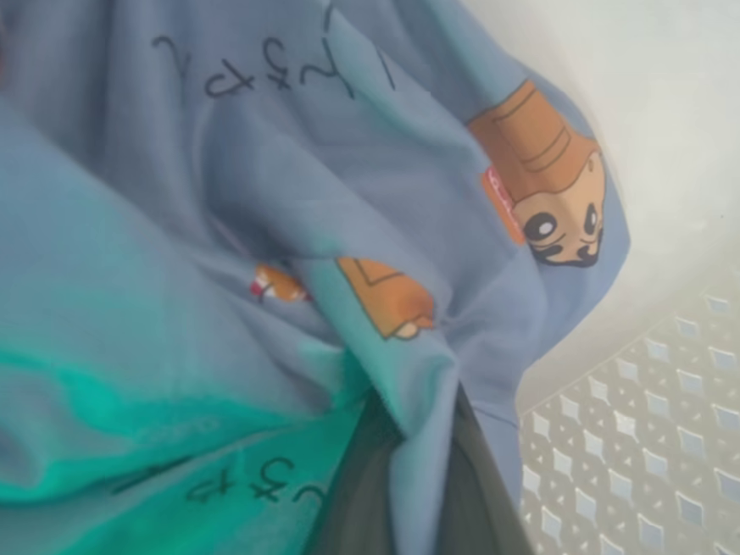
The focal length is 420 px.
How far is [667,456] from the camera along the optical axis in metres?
0.115

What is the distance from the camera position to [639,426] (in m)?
0.127

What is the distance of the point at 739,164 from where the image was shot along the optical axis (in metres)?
0.113

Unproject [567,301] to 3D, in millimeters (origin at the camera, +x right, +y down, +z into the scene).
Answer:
(61, 8, 120)

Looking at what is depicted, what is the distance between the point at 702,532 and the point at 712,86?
0.128 meters

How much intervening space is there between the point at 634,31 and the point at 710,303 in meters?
0.095

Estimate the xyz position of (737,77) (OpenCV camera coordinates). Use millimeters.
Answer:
(108, -60, 104)

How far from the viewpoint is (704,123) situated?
0.111 meters

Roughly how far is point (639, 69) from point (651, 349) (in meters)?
0.096

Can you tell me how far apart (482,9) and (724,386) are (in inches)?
5.26

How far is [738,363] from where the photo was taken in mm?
113

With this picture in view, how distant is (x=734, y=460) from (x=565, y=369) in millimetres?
62

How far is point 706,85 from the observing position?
0.108 metres

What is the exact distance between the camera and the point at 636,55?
108 millimetres

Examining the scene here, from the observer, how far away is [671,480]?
4.33 inches

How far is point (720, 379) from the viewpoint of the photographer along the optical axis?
11.5cm

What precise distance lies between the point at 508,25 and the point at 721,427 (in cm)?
13.3

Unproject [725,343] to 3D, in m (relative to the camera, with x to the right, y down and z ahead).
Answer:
(0.117, 0.022, 0.119)
